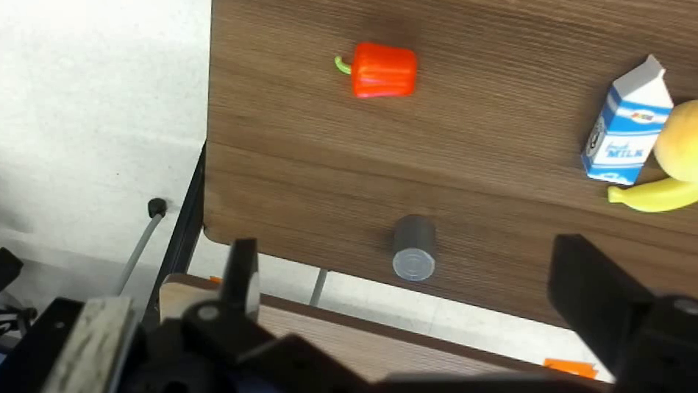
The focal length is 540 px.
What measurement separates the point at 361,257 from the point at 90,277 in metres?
1.726

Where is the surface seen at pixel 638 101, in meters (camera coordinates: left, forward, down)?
(-0.226, 0.442, -0.074)

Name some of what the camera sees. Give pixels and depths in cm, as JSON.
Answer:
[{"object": "counter", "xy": [500, 118], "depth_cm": 54.2}, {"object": "milk carton", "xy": [626, 128], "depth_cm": 45.4}]

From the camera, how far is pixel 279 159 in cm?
60.8

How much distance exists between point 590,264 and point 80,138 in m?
1.813

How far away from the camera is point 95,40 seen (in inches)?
58.96

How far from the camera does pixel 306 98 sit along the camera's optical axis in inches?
22.11

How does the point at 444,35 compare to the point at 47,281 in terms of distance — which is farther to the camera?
the point at 47,281

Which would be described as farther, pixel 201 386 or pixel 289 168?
pixel 289 168

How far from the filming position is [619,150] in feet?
1.530

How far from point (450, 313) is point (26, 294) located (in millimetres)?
1712

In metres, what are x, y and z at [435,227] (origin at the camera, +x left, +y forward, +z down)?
(-0.097, 0.623, 0.036)

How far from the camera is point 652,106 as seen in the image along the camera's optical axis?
0.442m

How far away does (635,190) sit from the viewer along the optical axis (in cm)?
54.1

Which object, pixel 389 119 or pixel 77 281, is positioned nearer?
pixel 389 119

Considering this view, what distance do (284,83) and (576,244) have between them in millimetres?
443

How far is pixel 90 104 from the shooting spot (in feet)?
5.300

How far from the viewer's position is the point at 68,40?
4.957 feet
